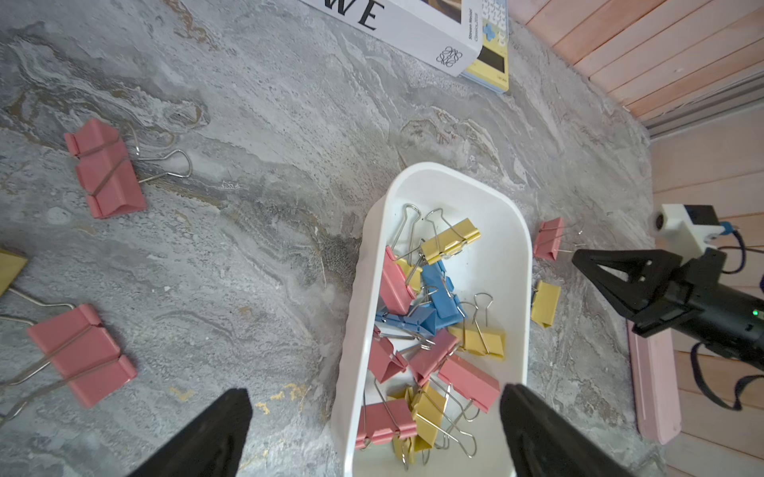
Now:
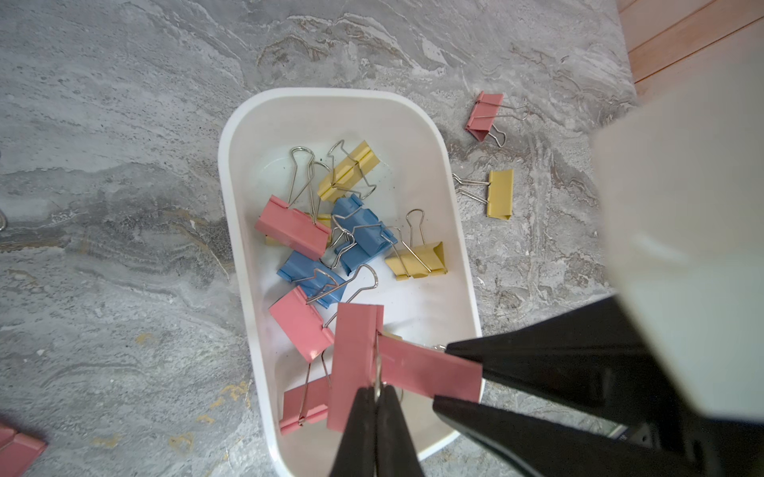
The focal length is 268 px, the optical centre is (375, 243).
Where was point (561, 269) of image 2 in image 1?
[574, 391]
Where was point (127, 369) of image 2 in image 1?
[222, 332]
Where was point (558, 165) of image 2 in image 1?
[588, 297]
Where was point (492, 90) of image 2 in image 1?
[554, 216]
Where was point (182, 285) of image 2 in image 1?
[290, 277]
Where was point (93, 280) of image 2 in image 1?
[229, 245]
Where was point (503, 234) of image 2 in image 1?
[536, 339]
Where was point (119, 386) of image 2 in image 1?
[210, 346]
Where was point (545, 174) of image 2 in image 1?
[578, 300]
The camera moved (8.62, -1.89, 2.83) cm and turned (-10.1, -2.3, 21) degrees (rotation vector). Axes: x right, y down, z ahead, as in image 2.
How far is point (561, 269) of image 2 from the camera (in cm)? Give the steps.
Match in image 1: (574, 391)
Lens distortion: small, but non-square pixels can throw off triangulation
Estimated depth ≈ 34.4 cm
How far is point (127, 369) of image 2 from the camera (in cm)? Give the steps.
Match in image 1: (222, 332)
Lens distortion: small, but non-square pixels can throw off triangulation
Estimated depth ≈ 17.8 cm
